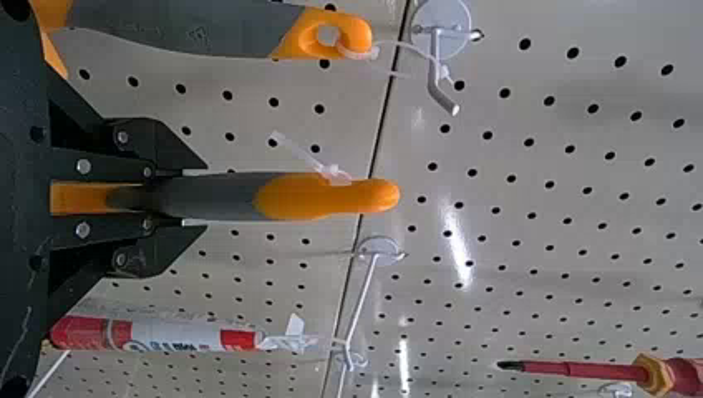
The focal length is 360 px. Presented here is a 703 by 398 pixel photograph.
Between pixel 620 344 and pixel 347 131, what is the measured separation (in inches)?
14.73

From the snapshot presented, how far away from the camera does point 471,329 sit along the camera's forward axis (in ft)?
1.200

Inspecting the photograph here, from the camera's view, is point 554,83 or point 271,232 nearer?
point 554,83

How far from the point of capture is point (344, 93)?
0.735ft

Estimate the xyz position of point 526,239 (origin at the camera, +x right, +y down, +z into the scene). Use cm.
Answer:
(14.2, 3.4, 29.1)

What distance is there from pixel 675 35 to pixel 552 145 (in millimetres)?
82

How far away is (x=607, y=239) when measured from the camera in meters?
0.288

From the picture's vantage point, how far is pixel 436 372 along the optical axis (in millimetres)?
421

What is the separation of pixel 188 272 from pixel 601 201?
1.137 ft

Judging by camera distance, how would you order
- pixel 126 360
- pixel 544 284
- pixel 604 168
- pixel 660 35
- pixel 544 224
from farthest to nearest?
1. pixel 126 360
2. pixel 544 284
3. pixel 544 224
4. pixel 604 168
5. pixel 660 35

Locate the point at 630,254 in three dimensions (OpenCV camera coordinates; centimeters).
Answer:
(23.3, 4.8, 29.7)

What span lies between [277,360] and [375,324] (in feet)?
0.434

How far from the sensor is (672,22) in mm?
194

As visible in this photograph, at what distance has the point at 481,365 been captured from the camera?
408mm

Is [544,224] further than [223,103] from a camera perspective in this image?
Yes

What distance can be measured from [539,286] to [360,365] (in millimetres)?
214

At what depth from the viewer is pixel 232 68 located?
0.710 ft

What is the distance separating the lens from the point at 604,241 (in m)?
0.289

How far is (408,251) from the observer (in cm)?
30.2

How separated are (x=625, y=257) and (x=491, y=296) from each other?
4.49 inches

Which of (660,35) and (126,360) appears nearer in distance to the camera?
(660,35)

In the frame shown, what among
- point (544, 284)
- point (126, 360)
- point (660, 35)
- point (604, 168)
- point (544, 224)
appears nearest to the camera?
point (660, 35)

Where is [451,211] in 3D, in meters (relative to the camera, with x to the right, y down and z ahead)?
(0.077, 0.011, 0.275)
